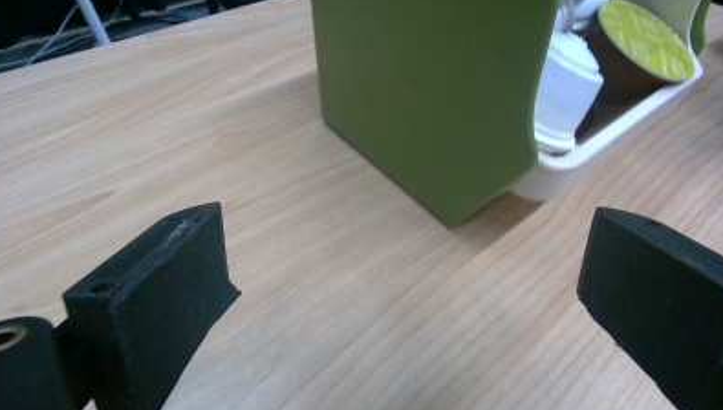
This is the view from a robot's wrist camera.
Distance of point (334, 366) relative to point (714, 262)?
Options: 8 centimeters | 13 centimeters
13 centimeters

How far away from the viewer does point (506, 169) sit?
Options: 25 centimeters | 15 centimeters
15 centimeters

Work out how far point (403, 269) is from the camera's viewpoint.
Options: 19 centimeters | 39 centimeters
19 centimeters

